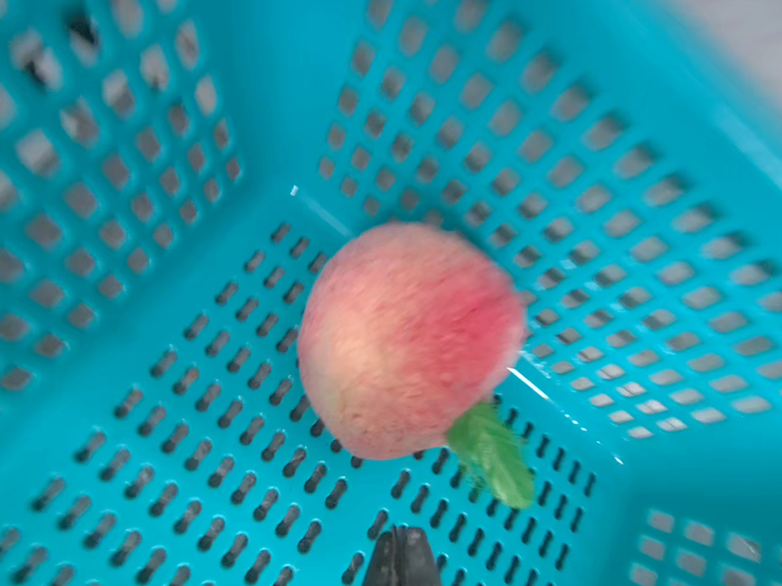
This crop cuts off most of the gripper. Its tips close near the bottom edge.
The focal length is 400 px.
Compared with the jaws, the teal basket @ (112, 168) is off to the left.
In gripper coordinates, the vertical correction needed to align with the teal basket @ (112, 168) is 7.7 cm up.
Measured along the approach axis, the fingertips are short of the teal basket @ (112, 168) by 4.3 cm.
